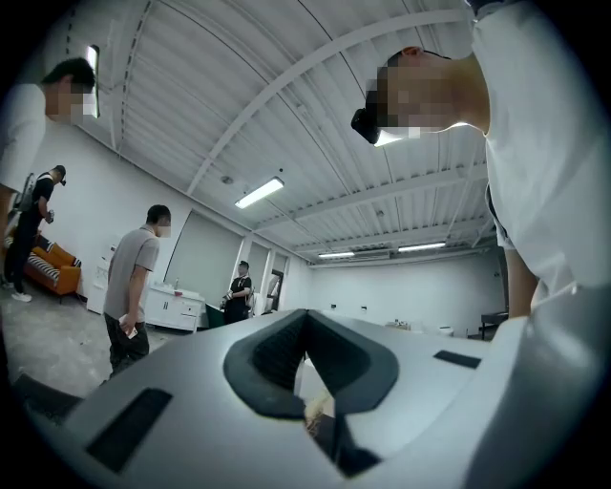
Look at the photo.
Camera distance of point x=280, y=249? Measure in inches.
About 189.4 inches.
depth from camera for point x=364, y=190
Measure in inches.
Somewhere near 87.5 inches.
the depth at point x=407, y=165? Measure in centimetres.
Its depth is about 162.0 centimetres.
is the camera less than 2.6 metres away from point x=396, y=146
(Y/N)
Y
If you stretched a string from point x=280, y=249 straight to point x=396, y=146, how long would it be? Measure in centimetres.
Roughly 418.4 centimetres in a straight line.
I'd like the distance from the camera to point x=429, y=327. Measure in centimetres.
It's about 288.0 centimetres away.
